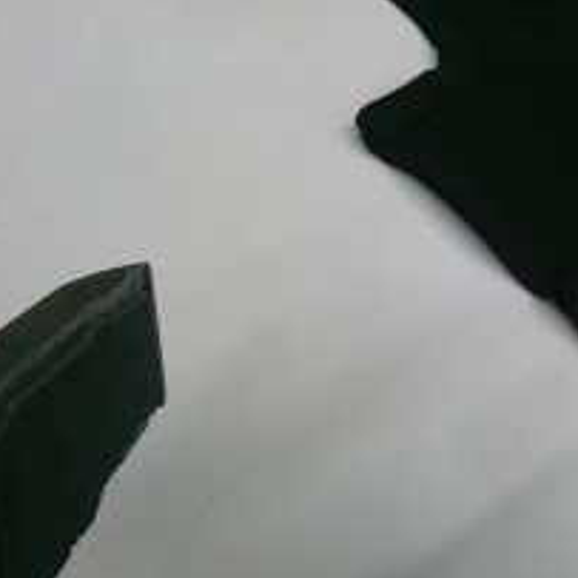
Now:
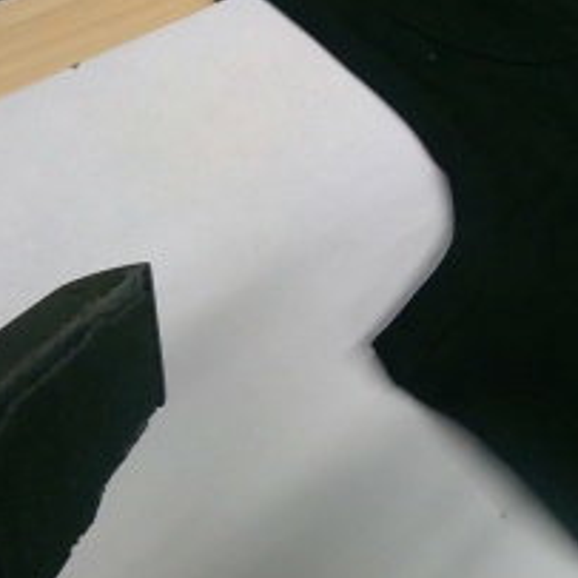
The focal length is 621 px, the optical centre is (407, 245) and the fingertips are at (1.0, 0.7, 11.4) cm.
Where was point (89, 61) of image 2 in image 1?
out of view
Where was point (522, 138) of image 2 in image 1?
[504, 36]
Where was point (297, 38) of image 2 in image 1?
out of view
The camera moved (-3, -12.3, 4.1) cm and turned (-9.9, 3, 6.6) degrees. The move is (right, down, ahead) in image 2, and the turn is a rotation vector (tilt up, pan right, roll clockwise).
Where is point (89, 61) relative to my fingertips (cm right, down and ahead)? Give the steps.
Match in image 1: out of view, so can't triangulate
Depth by eye ≈ 27.2 cm
Right of the camera ≈ -14.1 cm
Down from the camera ≈ -8.2 cm
From the fingertips = (right, down, depth) - fingertips = (-14.1, -8.2, 27.2) - (1.0, 0.7, 11.4) = (-15.1, -8.9, 15.8) cm
If I closed now, would that point be between the fingertips? no
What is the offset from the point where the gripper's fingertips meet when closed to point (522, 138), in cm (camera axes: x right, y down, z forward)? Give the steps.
Match in image 1: (504, 36)
Lens distortion: small
Corrected for the turn = (504, 36) rotated by (9.9, -3, -6.6) degrees = (444, -99)
Shift in y = -99 - 138 = -237 px
Pixels from centre = -99 - 245 = -344 px
Depth = (focal length × move down - pixels from centre × move ahead) / shift = (621 × (-12.3) - (-344) × 4.1) / (-237) = (-7638.3 - (-1410.4)) / (-237) = -6227.9 / (-237) = 26.3 cm
Right of the camera = (x - centre x) × depth / focal length = (522 - 407) × 26.3 / 621 = 4.9 cm
Down from the camera = (y - centre y) × depth / focal length = (138 - 245) × 26.3 / 621 = -4.5 cm
From the fingertips = (right, down, depth) - fingertips = (4.9, -4.5, 26.3) - (1.0, 0.7, 11.4) = (3.9, -5.2, 14.9) cm
If I closed now, would that point be between the fingertips? no
